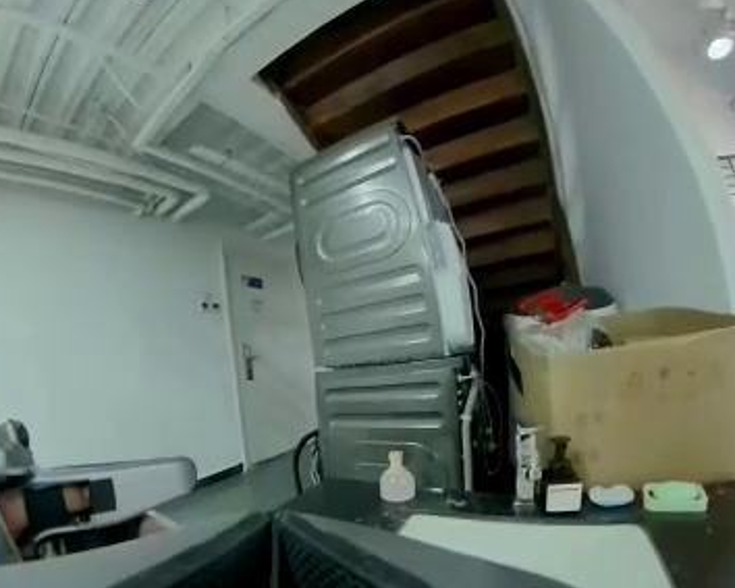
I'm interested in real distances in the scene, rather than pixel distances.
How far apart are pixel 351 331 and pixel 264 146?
193.9cm

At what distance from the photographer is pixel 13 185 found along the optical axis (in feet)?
3.94

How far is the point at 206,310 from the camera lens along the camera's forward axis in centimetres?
237.4

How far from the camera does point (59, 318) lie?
1315 millimetres

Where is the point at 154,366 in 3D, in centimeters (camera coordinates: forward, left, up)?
(181.9, 147.4, -47.6)

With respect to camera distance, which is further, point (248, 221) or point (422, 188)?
point (248, 221)

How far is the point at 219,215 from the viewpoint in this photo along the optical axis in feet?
9.00

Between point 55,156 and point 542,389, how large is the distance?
2518mm

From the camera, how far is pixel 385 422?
99.5 centimetres

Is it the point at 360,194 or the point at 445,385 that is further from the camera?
the point at 360,194

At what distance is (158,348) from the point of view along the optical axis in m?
1.89

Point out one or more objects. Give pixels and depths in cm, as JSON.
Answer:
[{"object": "bottle", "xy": [397, 480], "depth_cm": 63.2}]

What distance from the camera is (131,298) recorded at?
1803 mm

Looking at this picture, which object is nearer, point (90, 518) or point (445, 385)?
point (90, 518)

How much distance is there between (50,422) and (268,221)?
2575mm

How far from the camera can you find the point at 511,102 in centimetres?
163.9

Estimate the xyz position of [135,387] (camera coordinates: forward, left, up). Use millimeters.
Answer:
(1649, 1524, -590)

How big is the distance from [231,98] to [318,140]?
0.57 m
